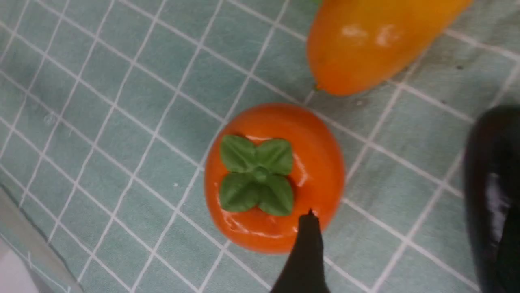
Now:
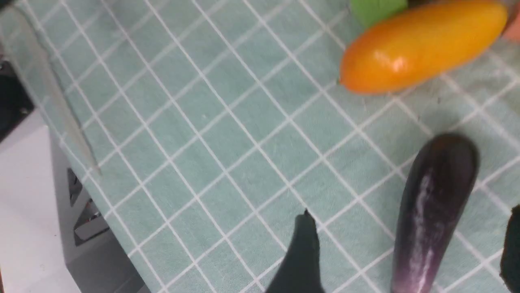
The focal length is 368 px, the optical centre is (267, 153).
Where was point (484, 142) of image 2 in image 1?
out of view
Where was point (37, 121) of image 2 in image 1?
[5, 245]
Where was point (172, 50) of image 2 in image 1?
[113, 117]
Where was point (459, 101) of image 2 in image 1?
[489, 58]
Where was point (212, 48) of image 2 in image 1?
[156, 98]
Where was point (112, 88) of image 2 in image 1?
[65, 183]
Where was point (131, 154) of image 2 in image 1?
[108, 256]
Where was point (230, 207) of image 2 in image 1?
[241, 290]
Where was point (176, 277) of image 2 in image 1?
out of view
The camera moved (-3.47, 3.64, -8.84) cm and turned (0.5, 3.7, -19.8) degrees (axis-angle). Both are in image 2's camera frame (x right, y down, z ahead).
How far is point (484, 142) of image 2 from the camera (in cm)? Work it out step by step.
In image 1: out of view, so can't triangulate
Depth ≈ 31.3 cm
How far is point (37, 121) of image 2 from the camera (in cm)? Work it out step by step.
In image 1: (5, 245)
Lens distortion: small
Corrected for the turn = (5, 245) rotated by (-0.5, -3.7, 19.8) degrees = (-50, 150)
Parallax in x = -50 - 37 = -87 px
Pixels from centre = -50 - 267 = -317 px
Depth = (focal length · move right - pixels from centre · move ahead) / parallax = (368 · (-3.47) - (-317) · (-8.84)) / (-87) = (-1276.96 - 2802.28) / (-87) = -4079.24 / (-87) = 46.9 cm
